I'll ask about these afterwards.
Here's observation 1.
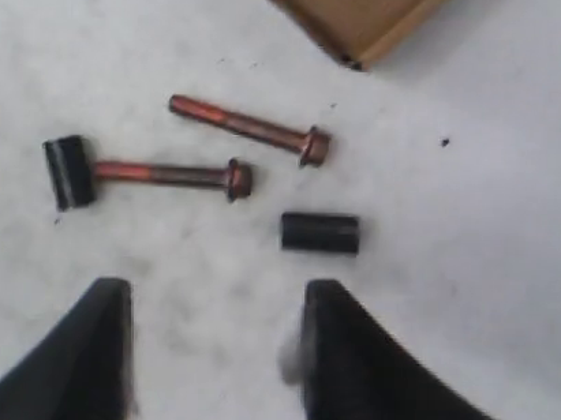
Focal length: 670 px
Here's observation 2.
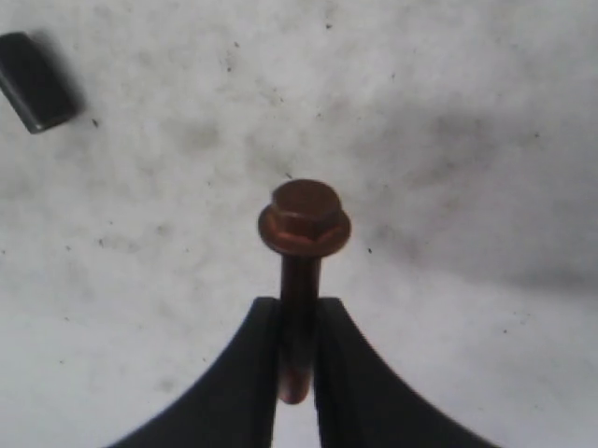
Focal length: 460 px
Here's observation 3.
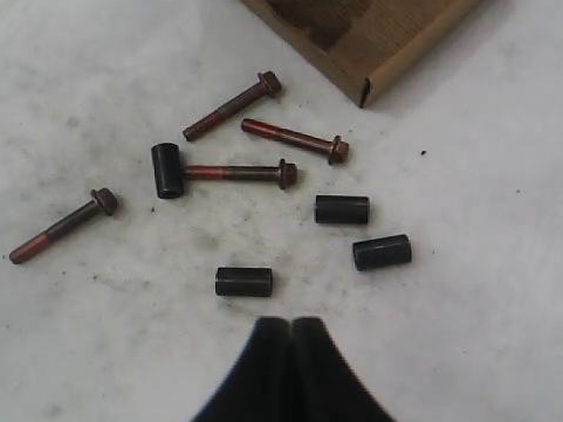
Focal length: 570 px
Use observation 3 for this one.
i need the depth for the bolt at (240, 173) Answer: Approx. 14.7 in
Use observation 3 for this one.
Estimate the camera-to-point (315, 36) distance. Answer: Approx. 15.9 in
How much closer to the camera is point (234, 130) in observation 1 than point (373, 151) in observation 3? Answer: 3.3 in
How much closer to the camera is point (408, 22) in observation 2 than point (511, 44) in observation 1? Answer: 6.4 in
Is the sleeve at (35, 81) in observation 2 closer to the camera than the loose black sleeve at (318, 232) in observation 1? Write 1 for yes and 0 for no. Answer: 1
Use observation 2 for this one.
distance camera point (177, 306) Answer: Approx. 8.2 in
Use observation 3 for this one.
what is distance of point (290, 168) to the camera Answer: Approx. 14.5 in
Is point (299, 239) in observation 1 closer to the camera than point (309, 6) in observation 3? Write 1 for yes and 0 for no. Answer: 1
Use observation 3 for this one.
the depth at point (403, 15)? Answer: Approx. 15.9 in
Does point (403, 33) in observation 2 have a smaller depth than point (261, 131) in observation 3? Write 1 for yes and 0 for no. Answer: 1
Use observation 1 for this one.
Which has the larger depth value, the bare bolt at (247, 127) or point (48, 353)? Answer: The bare bolt at (247, 127)
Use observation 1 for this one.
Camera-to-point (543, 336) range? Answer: Approx. 12.4 in
